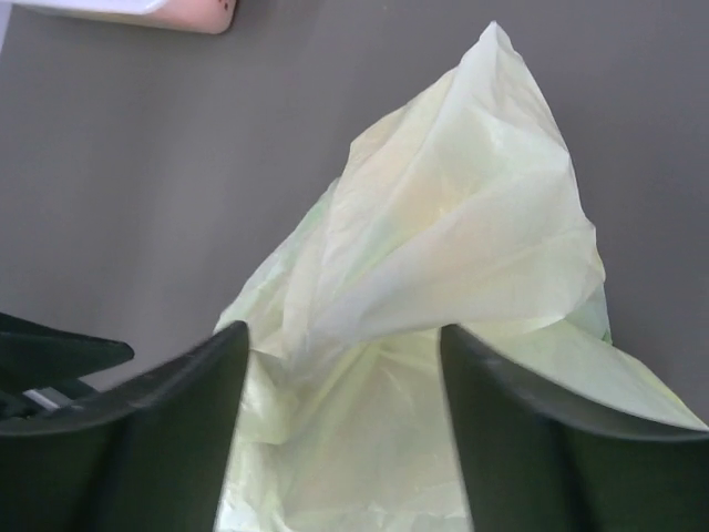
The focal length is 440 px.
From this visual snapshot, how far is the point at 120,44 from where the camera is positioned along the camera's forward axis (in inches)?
18.49

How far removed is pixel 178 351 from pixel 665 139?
438 mm

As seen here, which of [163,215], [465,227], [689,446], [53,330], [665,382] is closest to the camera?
[689,446]

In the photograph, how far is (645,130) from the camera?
292 mm

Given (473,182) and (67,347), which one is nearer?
(473,182)

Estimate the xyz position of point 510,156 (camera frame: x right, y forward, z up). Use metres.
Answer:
(0.060, 0.167, 0.044)

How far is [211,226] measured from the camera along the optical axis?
416 millimetres

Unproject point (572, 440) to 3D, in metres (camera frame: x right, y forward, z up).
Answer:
(0.031, 0.061, -0.024)

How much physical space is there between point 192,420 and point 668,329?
1.007 ft

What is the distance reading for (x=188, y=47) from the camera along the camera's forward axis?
1.429 ft

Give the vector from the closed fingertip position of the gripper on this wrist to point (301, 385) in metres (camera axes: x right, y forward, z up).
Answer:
(-0.015, 0.009, -0.022)

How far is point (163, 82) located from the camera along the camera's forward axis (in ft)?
1.46

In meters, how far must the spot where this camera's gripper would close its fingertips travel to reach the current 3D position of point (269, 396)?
0.04

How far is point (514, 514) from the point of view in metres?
0.08

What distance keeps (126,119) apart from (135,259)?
153mm

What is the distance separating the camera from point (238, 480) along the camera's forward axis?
0.16m

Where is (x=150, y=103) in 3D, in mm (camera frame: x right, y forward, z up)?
(-214, 450, 174)

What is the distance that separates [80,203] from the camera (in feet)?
1.58

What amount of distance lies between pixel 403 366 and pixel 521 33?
282mm

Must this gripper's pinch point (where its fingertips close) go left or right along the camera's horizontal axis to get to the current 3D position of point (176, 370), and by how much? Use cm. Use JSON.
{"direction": "left", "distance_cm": 3.6}

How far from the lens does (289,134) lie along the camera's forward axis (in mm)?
389

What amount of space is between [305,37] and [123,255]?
0.938 ft

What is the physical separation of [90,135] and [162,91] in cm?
10.8

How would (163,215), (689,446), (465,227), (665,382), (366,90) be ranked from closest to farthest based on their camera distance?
(689,446)
(465,227)
(665,382)
(366,90)
(163,215)

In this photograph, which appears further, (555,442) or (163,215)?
(163,215)

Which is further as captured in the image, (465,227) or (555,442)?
(465,227)

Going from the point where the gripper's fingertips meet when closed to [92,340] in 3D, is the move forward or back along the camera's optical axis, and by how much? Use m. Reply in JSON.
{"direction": "forward", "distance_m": 0.102}
